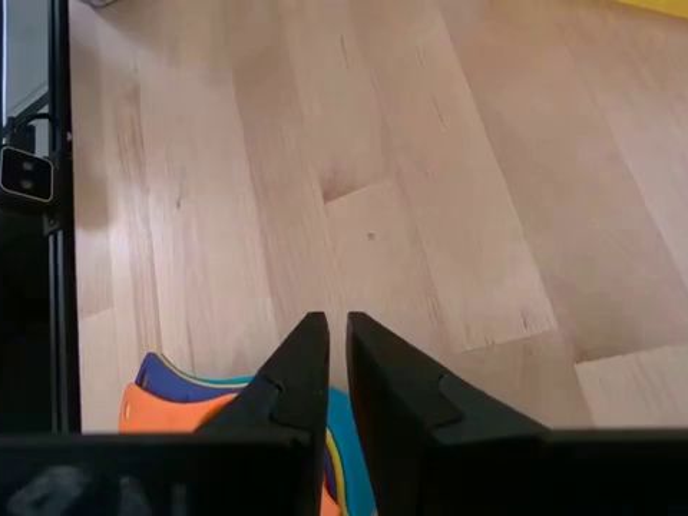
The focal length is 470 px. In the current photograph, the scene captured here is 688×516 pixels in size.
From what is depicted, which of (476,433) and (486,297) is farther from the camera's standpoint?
(486,297)

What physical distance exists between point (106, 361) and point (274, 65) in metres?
0.244

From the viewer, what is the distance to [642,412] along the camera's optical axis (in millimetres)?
190

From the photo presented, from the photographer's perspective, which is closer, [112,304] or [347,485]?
[347,485]

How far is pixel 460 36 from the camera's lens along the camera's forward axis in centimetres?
25.7

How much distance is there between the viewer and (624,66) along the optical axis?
0.219 m

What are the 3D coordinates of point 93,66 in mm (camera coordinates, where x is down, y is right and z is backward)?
(-179, -234, -413)

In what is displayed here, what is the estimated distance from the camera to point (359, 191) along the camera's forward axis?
265 millimetres

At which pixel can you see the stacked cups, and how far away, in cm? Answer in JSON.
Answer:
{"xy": [187, 402], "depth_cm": 20.9}

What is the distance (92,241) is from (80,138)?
0.106 meters

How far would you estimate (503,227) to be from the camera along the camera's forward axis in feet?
0.745

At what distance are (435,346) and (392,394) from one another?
0.515 feet

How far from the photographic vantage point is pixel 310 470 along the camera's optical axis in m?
0.063

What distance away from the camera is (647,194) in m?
0.205

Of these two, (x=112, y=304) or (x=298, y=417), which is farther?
(x=112, y=304)

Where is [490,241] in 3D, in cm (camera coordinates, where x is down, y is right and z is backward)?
(-0.8, 6.9, -22.8)

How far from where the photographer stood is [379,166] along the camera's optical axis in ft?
0.862

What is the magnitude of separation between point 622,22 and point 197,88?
0.268 m
